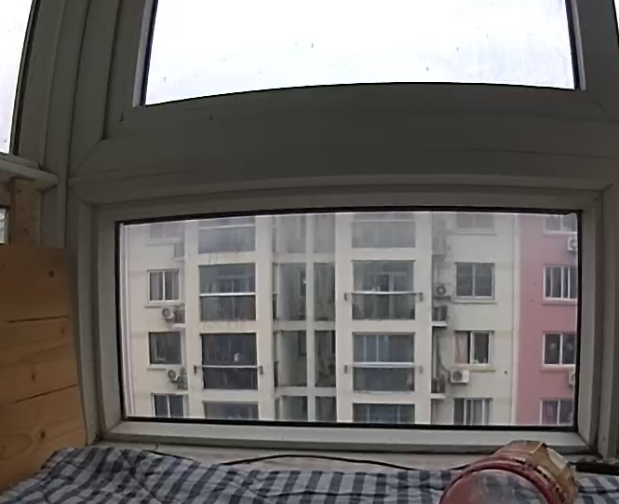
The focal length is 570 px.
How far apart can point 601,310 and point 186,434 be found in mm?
557

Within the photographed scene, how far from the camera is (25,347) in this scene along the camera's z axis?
2.035ft

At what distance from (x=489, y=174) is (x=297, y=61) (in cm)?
29.0

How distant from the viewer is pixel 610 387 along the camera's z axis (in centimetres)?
60.9

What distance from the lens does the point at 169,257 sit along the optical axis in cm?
79.2

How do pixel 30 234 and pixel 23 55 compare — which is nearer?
pixel 30 234

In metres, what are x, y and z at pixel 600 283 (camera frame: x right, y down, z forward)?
(0.351, 0.027, 0.633)

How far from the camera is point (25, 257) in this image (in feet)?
2.110

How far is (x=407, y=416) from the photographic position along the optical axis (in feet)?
2.365

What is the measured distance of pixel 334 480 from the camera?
520mm

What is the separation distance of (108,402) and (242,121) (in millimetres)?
421

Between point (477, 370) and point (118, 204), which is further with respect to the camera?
point (118, 204)

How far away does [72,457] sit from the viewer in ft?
1.888

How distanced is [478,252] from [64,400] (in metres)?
0.566

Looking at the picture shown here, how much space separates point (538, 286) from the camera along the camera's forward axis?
0.694 metres

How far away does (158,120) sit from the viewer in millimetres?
742

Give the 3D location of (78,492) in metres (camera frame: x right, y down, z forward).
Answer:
(-0.235, 0.223, 0.498)

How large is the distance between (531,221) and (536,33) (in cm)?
25.6

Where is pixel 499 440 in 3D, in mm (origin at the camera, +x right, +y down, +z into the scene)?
(235, 229, 655)

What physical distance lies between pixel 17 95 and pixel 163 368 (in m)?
0.453
